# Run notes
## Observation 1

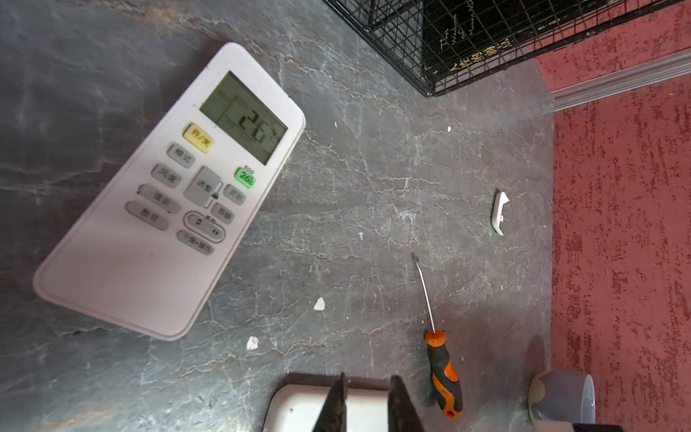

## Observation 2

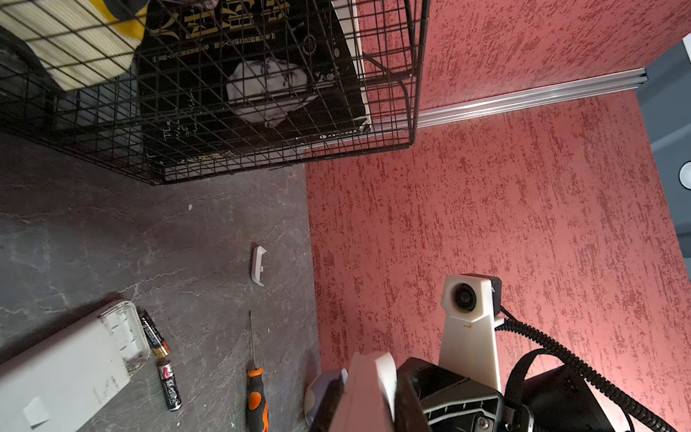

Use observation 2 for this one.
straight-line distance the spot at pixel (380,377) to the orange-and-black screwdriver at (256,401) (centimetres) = 37.3
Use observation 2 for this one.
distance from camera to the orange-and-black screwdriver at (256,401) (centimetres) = 38.3
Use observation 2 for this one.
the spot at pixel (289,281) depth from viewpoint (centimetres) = 59.3
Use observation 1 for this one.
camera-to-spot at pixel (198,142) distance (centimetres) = 13.9
